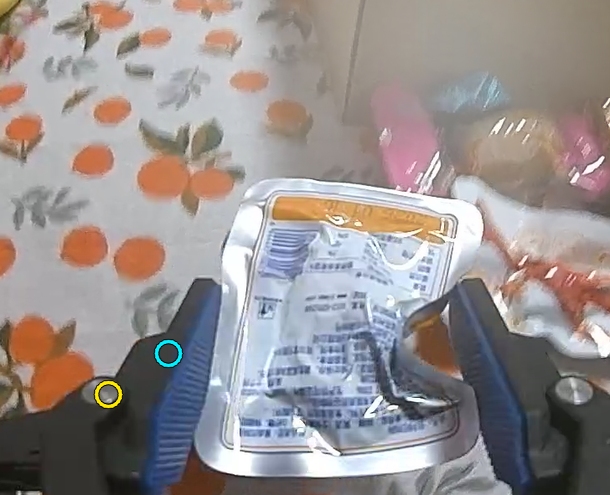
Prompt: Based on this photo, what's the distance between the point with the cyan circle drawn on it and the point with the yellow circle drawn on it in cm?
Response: Looks like 1.6 centimeters.

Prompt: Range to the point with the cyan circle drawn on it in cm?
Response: Looks like 9.1 centimeters.

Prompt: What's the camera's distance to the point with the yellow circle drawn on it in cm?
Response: Estimated at 7.7 centimeters.

